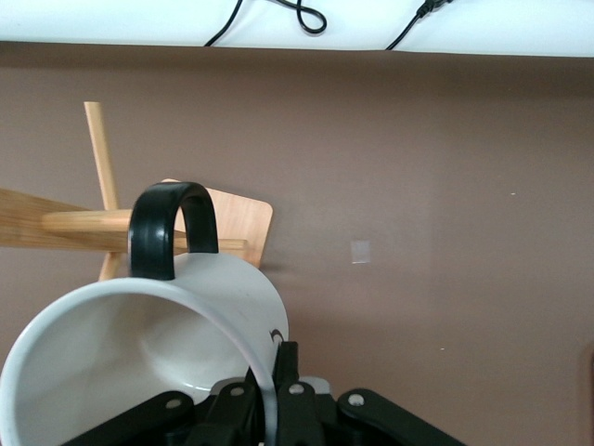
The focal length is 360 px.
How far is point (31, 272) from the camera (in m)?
0.497
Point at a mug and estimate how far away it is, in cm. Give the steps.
Location: (67, 386)
Edges: (38, 314), (285, 314)
Size in the image = 285 − 38 = 247 px
Real size ≈ 9.1 cm
Distance from the camera = focal length × real size ÷ size in the image = 360 × 9.1 ÷ 247 = 13.3 cm
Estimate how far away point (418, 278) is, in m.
0.473
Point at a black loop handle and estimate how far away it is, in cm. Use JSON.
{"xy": [160, 202], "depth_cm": 12.0}
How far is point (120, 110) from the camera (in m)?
0.516
